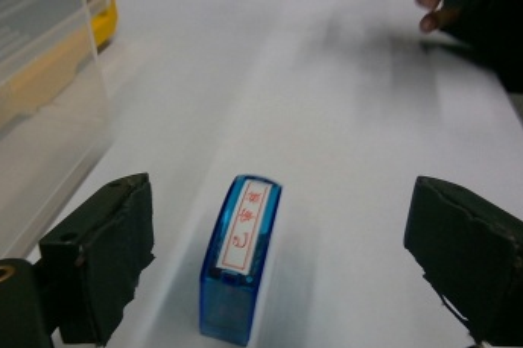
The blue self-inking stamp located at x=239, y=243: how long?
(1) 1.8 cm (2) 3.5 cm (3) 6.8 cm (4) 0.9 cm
3
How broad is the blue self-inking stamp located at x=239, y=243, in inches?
0.7 in
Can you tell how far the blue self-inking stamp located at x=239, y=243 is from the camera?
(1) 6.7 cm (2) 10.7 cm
2
